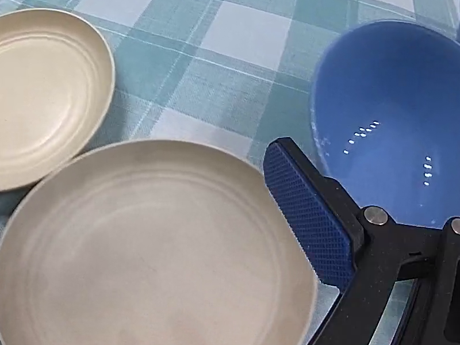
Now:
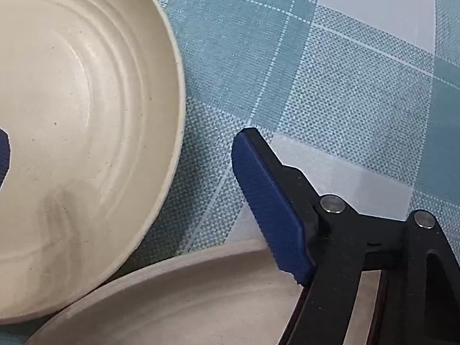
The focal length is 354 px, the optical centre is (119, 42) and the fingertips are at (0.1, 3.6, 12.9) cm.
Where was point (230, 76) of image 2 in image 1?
[144, 81]
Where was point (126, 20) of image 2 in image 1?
[92, 53]
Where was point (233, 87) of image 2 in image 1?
[145, 86]
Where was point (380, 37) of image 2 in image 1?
[238, 63]
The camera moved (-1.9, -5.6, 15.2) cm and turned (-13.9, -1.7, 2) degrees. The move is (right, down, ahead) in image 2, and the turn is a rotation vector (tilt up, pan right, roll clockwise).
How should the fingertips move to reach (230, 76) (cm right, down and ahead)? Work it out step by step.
Match in image 1: (144, 81)
Lens distortion: small
Corrected for the turn = (144, 81) rotated by (13.9, 1.7, -2) degrees = (155, -6)
Parallax in y = -6 − 76 = -82 px
Pixels from centre = -6 − 42 = -48 px
Depth = (focal length × move down − pixels from centre × move ahead) / parallax = (354 × (-5.6) − (-48) × 15.2) / (-82) = (-1982.4 − (-729.6)) / (-82) = -1252.8 / (-82) = 15.3 cm
Right of the camera ≈ 5.0 cm
Down from the camera ≈ 1.5 cm
Offset = (right, down, depth) − fingertips = (5.0, 1.5, 15.3) − (0.1, 3.6, 12.9) = (4.9, -2.1, 2.4) cm
Would the fingertips close on that exact spot? no
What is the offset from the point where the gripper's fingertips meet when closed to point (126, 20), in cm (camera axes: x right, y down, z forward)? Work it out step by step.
Match in image 1: (92, 53)
Lens distortion: small
Corrected for the turn = (92, 53) rotated by (13.9, 1.7, -2) degrees = (101, -33)
Parallax in y = -33 − 20 = -53 px
Pixels from centre = -33 − 42 = -75 px
Depth = (focal length × move down − pixels from centre × move ahead) / parallax = (354 × (-5.6) − (-75) × 15.2) / (-53) = (-1982.4 − (-1140)) / (-53) = -842.4 / (-53) = 15.9 cm
Right of the camera = (x − centre x) × depth / focal length = (126 − 119) × 15.9 / 354 = 0.3 cm
Down from the camera = (y − centre y) × depth / focal length = (20 − 42) × 15.9 / 354 = -1.0 cm
Offset = (right, down, depth) − fingertips = (0.3, -1.0, 15.9) − (0.1, 3.6, 12.9) = (0.2, -4.6, 3.0) cm
Would the fingertips close on that exact spot? no
